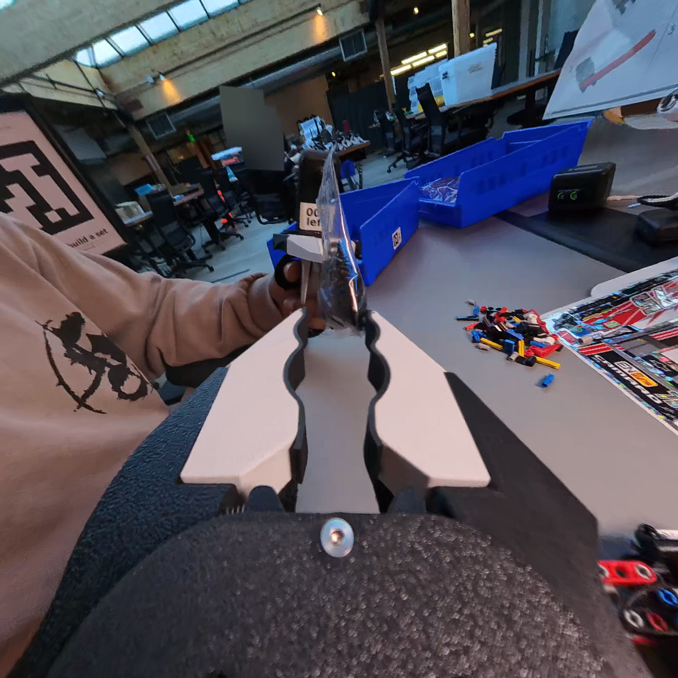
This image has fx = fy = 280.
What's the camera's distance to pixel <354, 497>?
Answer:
Depth: 22 cm.
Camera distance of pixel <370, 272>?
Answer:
Its depth is about 48 cm.
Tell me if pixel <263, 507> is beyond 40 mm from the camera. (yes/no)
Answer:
Yes
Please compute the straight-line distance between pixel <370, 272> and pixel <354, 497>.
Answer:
Estimated: 35 cm.
